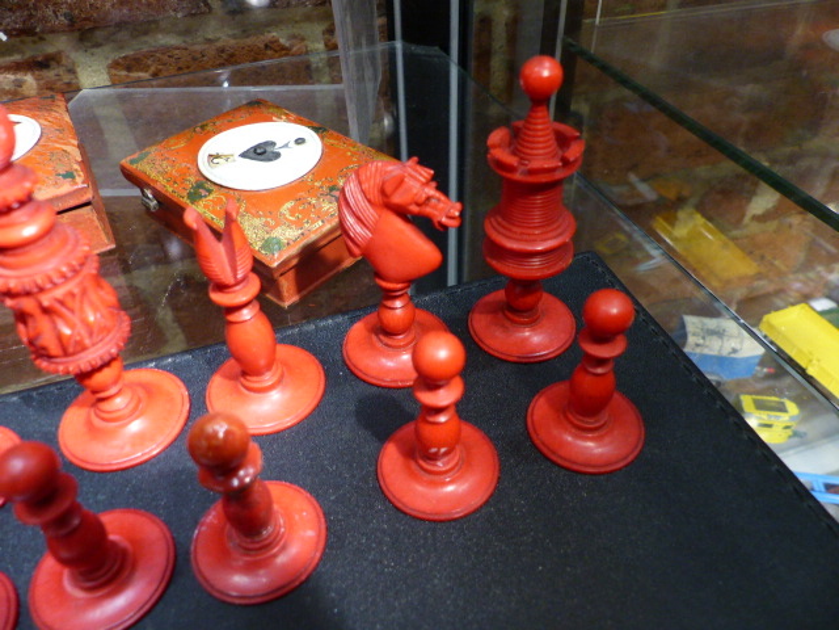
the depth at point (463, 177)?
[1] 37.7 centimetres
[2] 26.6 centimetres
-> 1
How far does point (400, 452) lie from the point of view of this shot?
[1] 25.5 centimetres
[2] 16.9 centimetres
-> 1
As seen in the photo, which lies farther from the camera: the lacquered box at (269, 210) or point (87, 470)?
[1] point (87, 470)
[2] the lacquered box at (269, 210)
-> 2
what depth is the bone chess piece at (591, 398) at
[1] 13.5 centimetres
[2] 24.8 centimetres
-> 2
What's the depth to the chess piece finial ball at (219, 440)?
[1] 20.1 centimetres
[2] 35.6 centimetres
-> 1
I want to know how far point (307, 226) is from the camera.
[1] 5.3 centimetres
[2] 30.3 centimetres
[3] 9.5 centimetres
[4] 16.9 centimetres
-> 2
